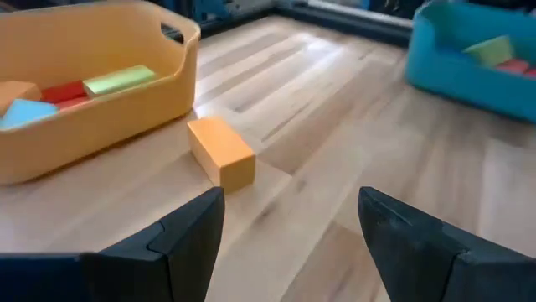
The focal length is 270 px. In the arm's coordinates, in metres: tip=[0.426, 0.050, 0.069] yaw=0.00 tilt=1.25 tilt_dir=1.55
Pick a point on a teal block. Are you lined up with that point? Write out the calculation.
Teal block: pixel (27, 111)
Where the gripper would land if lowered straight down: (280, 287)
Offset right in the image ≈ -0.198 m
Offset up in the image ≈ 0.111 m
Image right, in the arm's axes = (cos(yaw), sin(yaw)) = (cos(0.00), sin(0.00)) = (1.000, 0.000)
Image up, in the arm's axes = (-sin(yaw), cos(yaw)) = (0.000, 1.000)
Move = offset right * image right + offset up * image up = -0.198 * (1.000, 0.000) + 0.111 * (0.000, 1.000) = (-0.198, 0.111) m
Goal = tip + move = (0.426, 0.050) + (-0.198, 0.111) = (0.228, 0.161) m
Length of the move = sqrt((-0.198)^2 + 0.111^2) = 0.227 m
Lined up (within 0.02 m)? 0.227 >= 0.02, so no
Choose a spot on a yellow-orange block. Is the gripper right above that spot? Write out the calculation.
Yellow-orange block: pixel (224, 154)
Where the gripper would land if lowered straight down: (280, 287)
Offset right in the image ≈ -0.040 m
Offset up in the image ≈ 0.077 m
Image right, in the arm's axes = (cos(yaw), sin(yaw)) = (cos(0.00), sin(0.00)) = (1.000, 0.000)
Image up, in the arm's axes = (-sin(yaw), cos(yaw)) = (0.000, 1.000)
Move = offset right * image right + offset up * image up = -0.040 * (1.000, 0.000) + 0.077 * (0.000, 1.000) = (-0.040, 0.077) m
Goal = tip + move = (0.426, 0.050) + (-0.040, 0.077) = (0.386, 0.127) m
Length of the move = sqrt((-0.040)^2 + 0.077^2) = 0.087 m
Lined up (within 0.02 m)? 0.087 >= 0.02, so no
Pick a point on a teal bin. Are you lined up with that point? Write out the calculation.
Teal bin: pixel (453, 25)
Where the gripper would land if lowered straight down: (280, 287)
Offset right in the image ≈ 0.257 m
Offset up in the image ≈ 0.346 m
Image right, in the arm's axes = (cos(yaw), sin(yaw)) = (cos(0.00), sin(0.00)) = (1.000, 0.000)
Image up, in the arm's axes = (-sin(yaw), cos(yaw)) = (0.000, 1.000)
Move = offset right * image right + offset up * image up = 0.257 * (1.000, 0.000) + 0.346 * (0.000, 1.000) = (0.257, 0.346) m
Goal = tip + move = (0.426, 0.050) + (0.257, 0.346) = (0.683, 0.396) m
Length of the move = sqrt(0.257^2 + 0.346^2) = 0.431 m
Lined up (within 0.02 m)? 0.431 >= 0.02, so no
